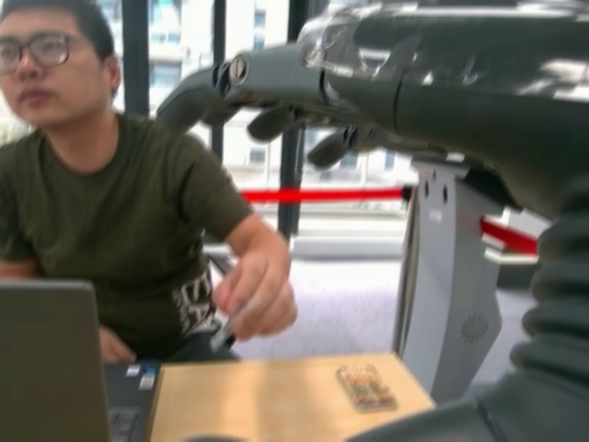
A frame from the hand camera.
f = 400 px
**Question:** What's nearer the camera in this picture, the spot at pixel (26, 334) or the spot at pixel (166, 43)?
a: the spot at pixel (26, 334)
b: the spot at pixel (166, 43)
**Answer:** a

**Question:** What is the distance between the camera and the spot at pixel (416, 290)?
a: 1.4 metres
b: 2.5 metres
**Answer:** a

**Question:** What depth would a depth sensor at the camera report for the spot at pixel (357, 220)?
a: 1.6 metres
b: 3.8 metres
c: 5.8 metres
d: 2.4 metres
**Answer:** b

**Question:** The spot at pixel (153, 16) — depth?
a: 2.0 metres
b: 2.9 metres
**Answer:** b

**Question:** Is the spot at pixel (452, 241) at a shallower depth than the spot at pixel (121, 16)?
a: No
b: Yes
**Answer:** b

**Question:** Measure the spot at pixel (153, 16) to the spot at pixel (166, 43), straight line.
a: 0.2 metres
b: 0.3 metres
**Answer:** a

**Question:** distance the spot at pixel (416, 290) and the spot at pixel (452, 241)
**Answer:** 0.3 metres

